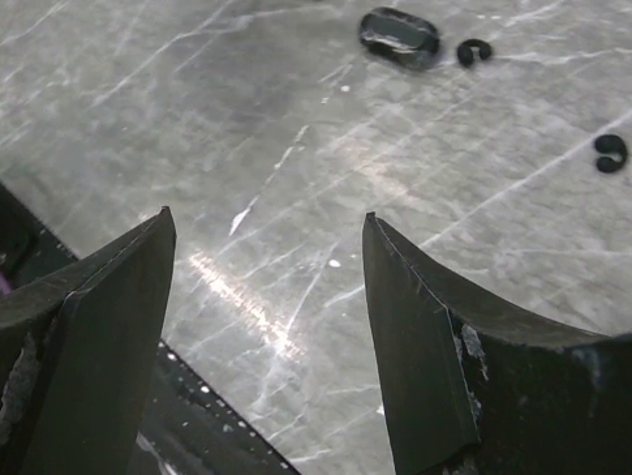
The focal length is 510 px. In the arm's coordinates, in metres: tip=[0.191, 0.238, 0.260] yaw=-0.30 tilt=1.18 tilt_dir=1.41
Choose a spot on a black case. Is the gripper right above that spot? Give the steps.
Black case: pixel (399, 37)
Spot straight below the gripper: (388, 281)
Gap right in the picture ≈ 0.022 m
Gap up in the picture ≈ 0.183 m
Picture right, in the arm's axes = (cos(yaw), sin(yaw)) = (cos(-0.30), sin(-0.30)) = (0.955, -0.296)
Picture up, in the arm's axes = (-sin(yaw), cos(yaw)) = (0.296, 0.955)
Move = gap right * picture right + gap up * picture up = 0.022 * (0.955, -0.296) + 0.183 * (0.296, 0.955) = (0.075, 0.168) m
New position = tip + move = (0.191, 0.238) + (0.075, 0.168) = (0.266, 0.406) m
Distance to move = sqrt(0.075^2 + 0.168^2) = 0.184 m
Lined up (within 0.02 m)? 0.184 >= 0.02, so no
